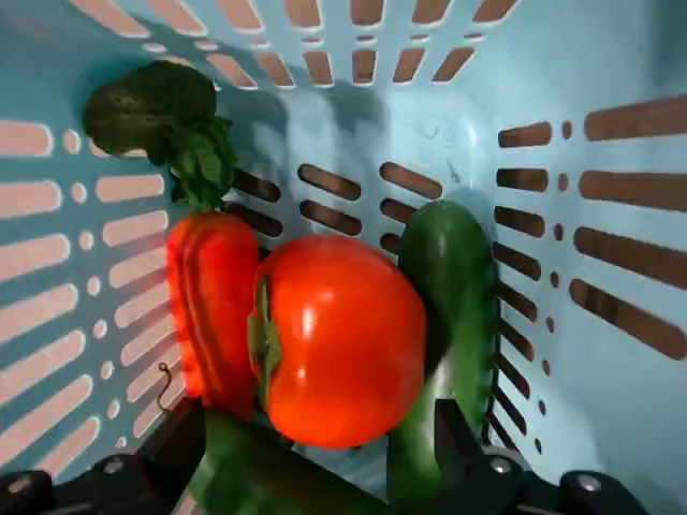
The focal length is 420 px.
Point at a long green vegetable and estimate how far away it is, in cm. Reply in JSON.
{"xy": [449, 321], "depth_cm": 18.2}
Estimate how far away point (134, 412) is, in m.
0.173
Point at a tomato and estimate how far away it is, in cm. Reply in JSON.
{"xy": [341, 338], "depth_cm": 14.8}
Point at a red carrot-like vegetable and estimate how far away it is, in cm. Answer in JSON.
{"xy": [212, 311], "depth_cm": 18.6}
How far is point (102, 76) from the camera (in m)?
0.138
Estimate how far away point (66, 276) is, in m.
0.139
